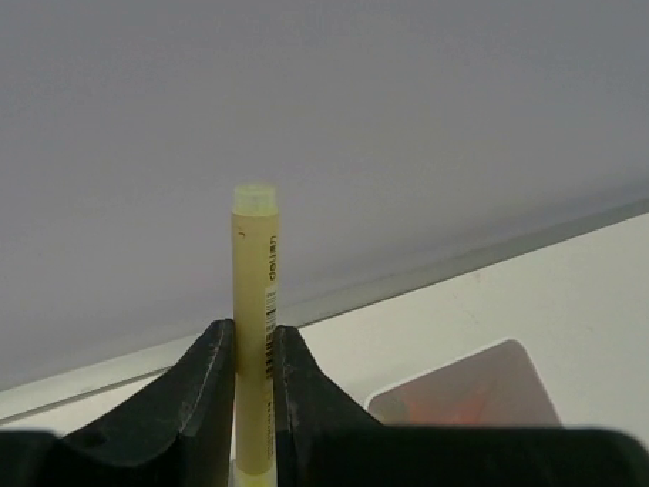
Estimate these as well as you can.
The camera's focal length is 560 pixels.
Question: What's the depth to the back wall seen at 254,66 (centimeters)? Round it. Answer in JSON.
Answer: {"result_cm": 29}

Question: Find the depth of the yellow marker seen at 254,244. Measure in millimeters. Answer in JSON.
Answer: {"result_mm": 137}

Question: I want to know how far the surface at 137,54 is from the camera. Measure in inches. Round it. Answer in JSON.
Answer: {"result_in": 10}

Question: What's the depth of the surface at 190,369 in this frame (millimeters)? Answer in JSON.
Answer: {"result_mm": 105}

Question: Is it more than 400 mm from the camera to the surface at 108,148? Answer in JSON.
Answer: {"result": false}

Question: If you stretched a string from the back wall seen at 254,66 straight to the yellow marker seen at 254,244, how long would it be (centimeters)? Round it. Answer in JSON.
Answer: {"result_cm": 18}

